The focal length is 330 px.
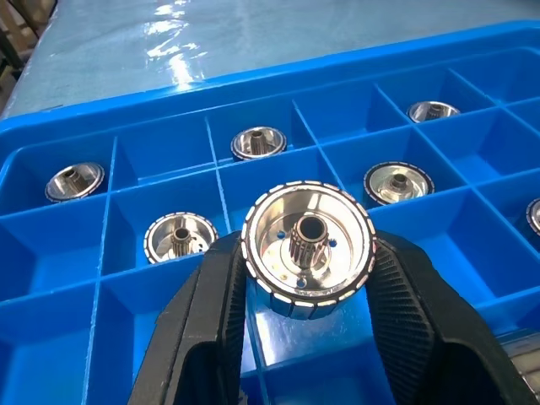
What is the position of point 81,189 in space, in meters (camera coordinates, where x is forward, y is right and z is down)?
(0.185, -0.102, -0.008)

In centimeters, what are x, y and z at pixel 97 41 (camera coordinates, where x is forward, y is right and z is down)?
(41.6, -21.2, -20.3)

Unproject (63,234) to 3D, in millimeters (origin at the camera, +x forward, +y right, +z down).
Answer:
(173, -105, 16)

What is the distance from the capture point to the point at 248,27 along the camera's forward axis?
400 mm

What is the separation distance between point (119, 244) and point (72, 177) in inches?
2.18

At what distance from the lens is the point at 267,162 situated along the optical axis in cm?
18.0

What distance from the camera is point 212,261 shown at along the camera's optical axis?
0.259ft

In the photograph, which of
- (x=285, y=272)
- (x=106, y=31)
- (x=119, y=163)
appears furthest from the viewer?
(x=106, y=31)

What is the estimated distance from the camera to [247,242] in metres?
0.09

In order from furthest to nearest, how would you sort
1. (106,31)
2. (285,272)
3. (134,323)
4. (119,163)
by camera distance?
1. (106,31)
2. (119,163)
3. (134,323)
4. (285,272)

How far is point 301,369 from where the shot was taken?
0.380ft

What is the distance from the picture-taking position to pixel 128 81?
1.103 feet

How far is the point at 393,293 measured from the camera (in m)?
0.07

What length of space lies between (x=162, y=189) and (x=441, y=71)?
7.75 inches

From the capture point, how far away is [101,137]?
192 mm

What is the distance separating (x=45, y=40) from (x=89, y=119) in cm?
36.1

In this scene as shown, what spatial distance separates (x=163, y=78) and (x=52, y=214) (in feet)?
0.69

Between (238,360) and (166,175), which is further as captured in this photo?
(166,175)

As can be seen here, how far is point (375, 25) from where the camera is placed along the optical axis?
37.8 cm

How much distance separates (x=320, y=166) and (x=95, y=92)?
0.26 metres

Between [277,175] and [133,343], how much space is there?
0.11m

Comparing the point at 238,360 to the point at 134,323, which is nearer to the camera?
the point at 238,360

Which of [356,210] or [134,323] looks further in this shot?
[134,323]
